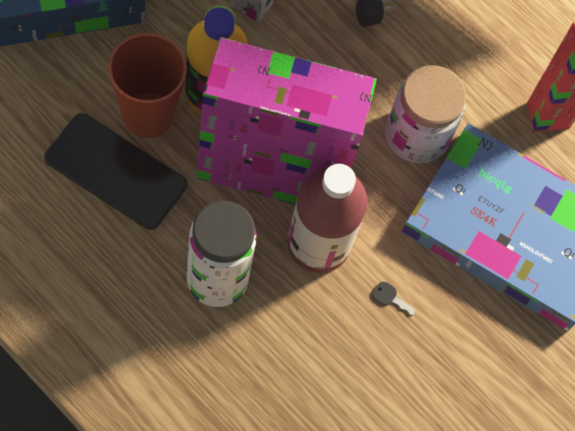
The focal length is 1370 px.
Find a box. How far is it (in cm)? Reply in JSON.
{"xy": [277, 120], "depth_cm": 128.6}
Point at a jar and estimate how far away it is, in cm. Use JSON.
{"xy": [221, 253], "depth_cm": 127.8}
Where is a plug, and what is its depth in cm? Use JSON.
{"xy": [371, 11], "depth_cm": 151.8}
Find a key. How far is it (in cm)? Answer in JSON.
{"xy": [390, 297], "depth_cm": 143.2}
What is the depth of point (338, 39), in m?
1.541
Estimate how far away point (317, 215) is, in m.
1.317
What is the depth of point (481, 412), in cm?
139.9
